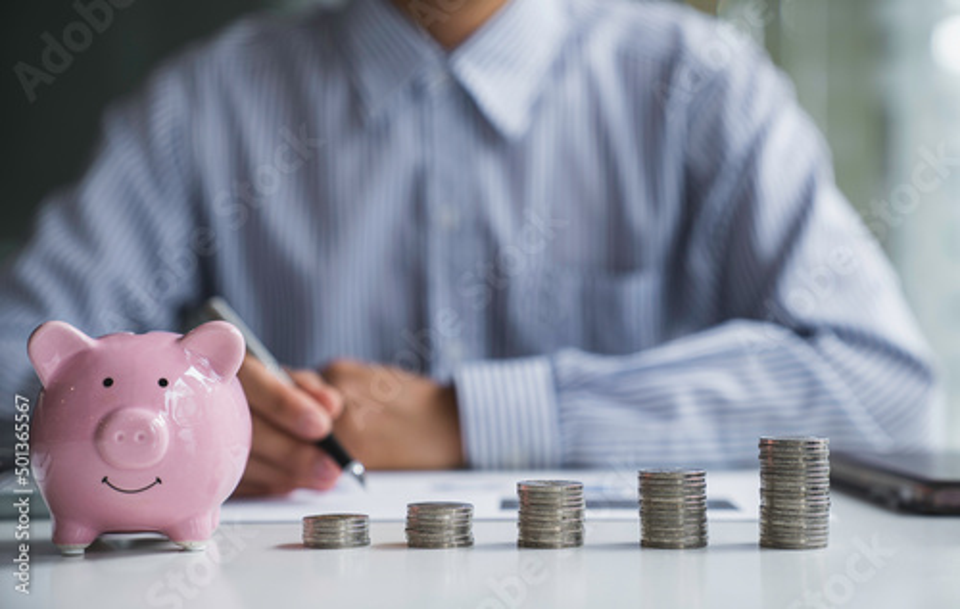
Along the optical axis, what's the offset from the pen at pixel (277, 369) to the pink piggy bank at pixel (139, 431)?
-213 mm.
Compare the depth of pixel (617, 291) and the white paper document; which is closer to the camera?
The white paper document.
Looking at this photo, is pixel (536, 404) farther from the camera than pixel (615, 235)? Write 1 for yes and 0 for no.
0
